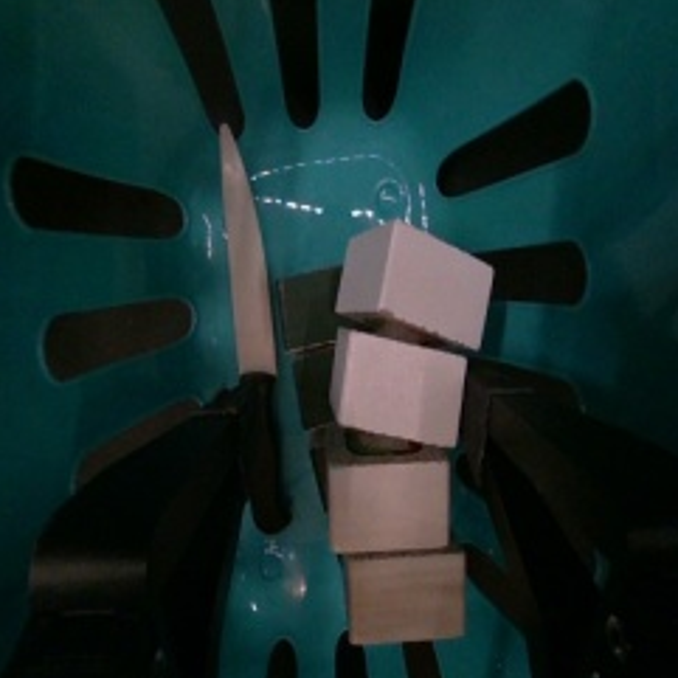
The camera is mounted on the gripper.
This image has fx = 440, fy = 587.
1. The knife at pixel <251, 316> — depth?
about 0.178 m
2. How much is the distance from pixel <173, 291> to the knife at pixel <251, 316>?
about 0.031 m
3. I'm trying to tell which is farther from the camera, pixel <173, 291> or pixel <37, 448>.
pixel <173, 291>
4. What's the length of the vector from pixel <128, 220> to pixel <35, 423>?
about 0.057 m
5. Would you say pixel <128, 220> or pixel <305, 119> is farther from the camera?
pixel <305, 119>
